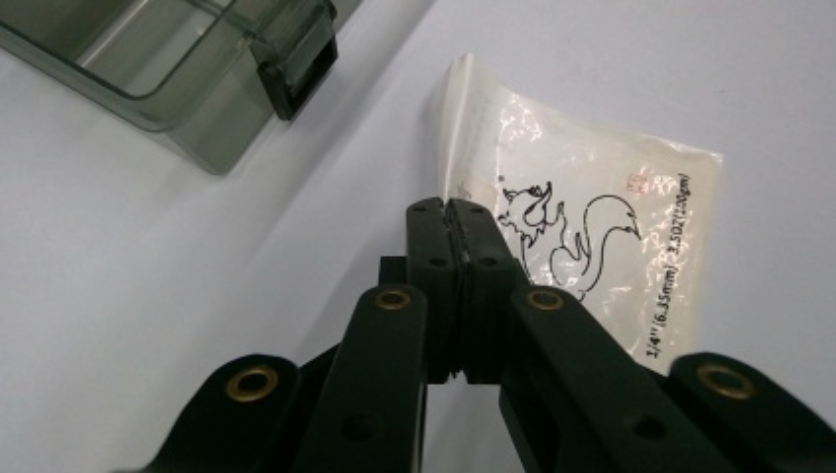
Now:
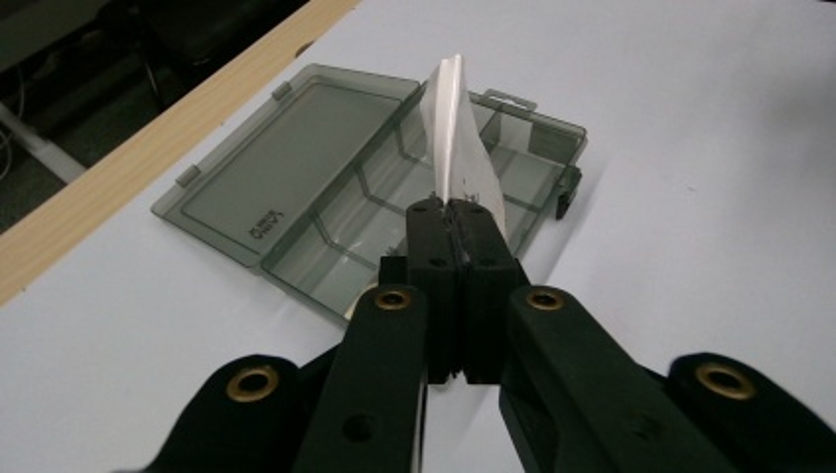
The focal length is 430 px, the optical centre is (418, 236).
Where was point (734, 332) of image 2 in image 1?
[756, 80]
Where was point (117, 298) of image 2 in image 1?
out of view
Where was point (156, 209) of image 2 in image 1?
out of view
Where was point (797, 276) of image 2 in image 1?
out of view
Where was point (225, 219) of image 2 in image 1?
out of view
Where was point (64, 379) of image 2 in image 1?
out of view
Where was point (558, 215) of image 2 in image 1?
out of view
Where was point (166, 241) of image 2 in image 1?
out of view
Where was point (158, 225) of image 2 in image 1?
out of view
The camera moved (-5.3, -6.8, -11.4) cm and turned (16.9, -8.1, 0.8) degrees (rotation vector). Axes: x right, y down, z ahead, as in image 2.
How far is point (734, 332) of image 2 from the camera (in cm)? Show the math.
Match in image 1: (756, 80)
Lens distortion: small
Without the rotation = (756, 80) rotated by (-16.9, 8.1, -0.8) degrees = (837, 197)
Shift in y = 197 - 332 = -135 px
Pixels from centre = 197 - 236 = -39 px
Depth = (focal length × move down - pixels from centre × move ahead) / shift = (430 × (-6.8) - (-39) × (-11.4)) / (-135) = (-2924 - 444.6) / (-135) = -3368.6 / (-135) = 25.0 cm
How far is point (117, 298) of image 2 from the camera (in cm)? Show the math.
Match in image 1: out of view, so can't triangulate
Estimated depth ≈ 29.7 cm
